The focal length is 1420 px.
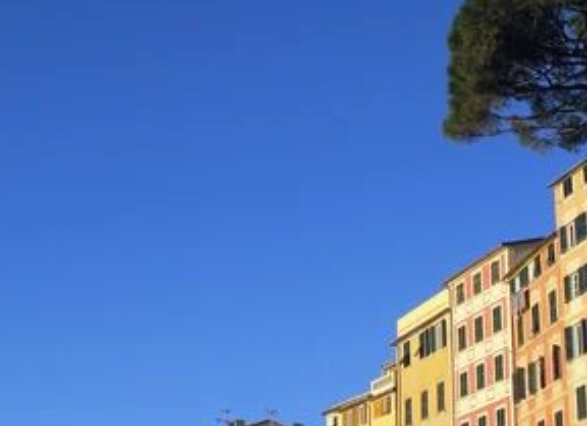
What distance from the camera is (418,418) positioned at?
2804 inches

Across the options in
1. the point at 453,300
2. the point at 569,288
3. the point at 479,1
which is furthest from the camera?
the point at 453,300

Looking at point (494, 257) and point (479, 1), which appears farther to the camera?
point (494, 257)

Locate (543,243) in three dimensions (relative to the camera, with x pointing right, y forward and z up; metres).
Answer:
(10.25, 58.24, -1.25)

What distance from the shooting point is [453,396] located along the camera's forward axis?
67172 mm

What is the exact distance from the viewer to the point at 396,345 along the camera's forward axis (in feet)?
248

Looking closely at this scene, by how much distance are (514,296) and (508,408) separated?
15.8ft

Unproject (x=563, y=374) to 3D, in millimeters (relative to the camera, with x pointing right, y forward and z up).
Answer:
(10438, 54838, -6218)

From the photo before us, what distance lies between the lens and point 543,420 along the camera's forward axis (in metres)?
57.0

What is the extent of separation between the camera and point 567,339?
5473 cm

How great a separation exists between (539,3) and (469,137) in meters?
4.02

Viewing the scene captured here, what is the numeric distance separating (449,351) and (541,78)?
37321 mm

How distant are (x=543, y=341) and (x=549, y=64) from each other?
88.7ft

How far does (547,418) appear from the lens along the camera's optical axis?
56486mm

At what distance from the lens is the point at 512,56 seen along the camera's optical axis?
104 ft

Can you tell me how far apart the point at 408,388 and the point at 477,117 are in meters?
41.7

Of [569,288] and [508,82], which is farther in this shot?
[569,288]

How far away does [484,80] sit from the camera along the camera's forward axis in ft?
105

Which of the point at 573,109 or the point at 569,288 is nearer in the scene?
the point at 573,109

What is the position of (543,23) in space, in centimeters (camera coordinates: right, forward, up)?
(553, 3139, 420)

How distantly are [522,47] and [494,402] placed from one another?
33.4 meters

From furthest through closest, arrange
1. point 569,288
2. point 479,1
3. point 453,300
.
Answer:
point 453,300 → point 569,288 → point 479,1

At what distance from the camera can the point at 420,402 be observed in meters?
71.4
